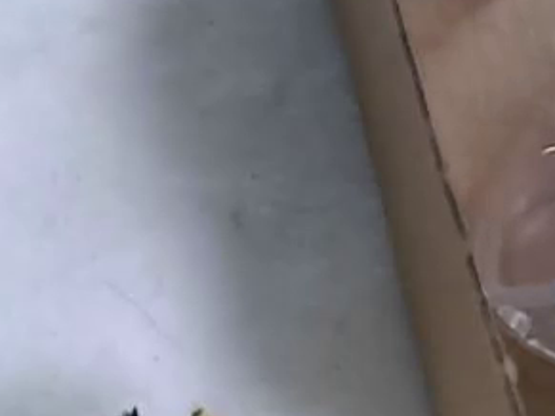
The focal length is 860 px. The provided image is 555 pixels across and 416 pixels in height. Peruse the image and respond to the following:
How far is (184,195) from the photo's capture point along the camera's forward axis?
0.554ft

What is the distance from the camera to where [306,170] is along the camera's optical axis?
172 mm

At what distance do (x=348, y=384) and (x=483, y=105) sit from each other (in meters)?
0.060

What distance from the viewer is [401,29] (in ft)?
0.435

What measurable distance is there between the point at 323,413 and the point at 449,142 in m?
0.058

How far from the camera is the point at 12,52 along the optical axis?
17.6cm

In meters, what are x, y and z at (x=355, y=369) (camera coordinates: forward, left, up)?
(0.161, -0.015, -0.030)

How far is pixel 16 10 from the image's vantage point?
17.9 cm

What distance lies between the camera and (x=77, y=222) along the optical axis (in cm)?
16.6

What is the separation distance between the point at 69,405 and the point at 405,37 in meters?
0.088

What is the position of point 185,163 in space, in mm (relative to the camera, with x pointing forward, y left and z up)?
(171, 18, 9)

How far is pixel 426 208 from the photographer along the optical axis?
5.39 inches

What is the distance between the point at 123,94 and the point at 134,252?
0.033 meters

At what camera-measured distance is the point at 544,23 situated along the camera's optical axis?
0.179 m

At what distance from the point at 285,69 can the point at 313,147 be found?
18 millimetres

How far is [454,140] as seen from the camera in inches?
6.79

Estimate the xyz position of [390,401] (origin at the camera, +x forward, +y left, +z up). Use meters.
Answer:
(0.160, -0.021, -0.036)

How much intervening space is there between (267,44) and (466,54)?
0.039 metres
